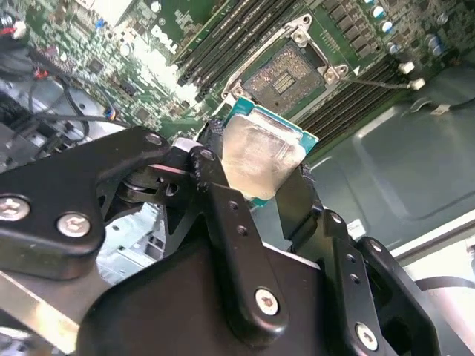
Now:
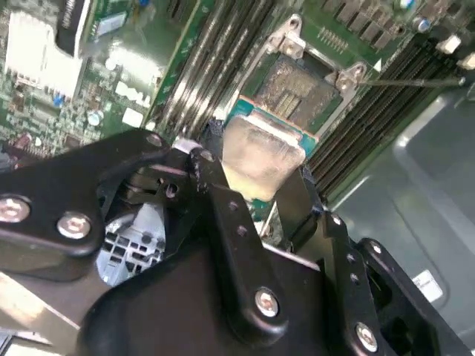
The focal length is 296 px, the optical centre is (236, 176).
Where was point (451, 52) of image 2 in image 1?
[407, 73]
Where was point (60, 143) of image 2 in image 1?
[84, 63]
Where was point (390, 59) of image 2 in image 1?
[366, 68]
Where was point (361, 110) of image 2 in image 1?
[337, 101]
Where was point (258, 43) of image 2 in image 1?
[276, 26]
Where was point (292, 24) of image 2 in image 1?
[304, 19]
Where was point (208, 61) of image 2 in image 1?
[234, 30]
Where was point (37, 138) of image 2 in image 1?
[64, 53]
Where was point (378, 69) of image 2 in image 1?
[356, 73]
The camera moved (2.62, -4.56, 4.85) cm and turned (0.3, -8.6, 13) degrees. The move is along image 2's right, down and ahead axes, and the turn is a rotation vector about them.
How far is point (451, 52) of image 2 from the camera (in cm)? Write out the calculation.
Same point in image 1: (407, 73)
Lens distortion: small
Corrected for the turn = (407, 73) rotated by (-0.3, 8.6, -13) degrees = (440, 20)
Shift in y = 20 - 52 = -32 px
Pixels from centre = 20 - 176 = -156 px
Depth = (focal length * move down - pixels from centre * move ahead) / shift = (296 * (-4.56) - (-156) * 4.85) / (-32) = (-1349.76 - (-756.6)) / (-32) = -593.16 / (-32) = 18.5 cm
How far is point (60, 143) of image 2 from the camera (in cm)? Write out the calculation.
Same point in image 1: (84, 63)
Lens distortion: small
Corrected for the turn = (84, 63) rotated by (-0.3, 8.6, -13) degrees = (117, 102)
Shift in x = 117 - 60 = 57 px
Pixels from centre = 117 - 236 = -119 px
Depth = (focal length * move right - pixels from centre * move ahead) / shift = (296 * 2.62 - (-119) * 4.85) / 57 = (775.52 - (-577.15)) / 57 = 1352.67 / 57 = 23.7 cm
